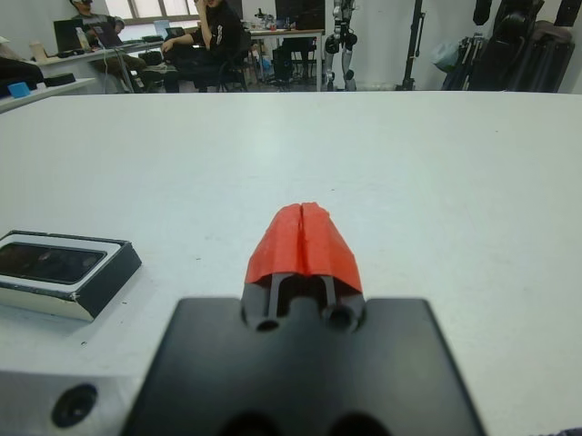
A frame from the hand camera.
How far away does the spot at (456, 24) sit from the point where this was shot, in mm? 2523
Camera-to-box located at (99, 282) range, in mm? 159
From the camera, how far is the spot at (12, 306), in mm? 164
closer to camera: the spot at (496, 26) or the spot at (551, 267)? spot at (551, 267)
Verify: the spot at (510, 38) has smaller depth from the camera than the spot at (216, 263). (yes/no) No
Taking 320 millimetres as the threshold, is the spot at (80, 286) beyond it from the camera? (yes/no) No
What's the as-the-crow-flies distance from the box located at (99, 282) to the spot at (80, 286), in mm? 11
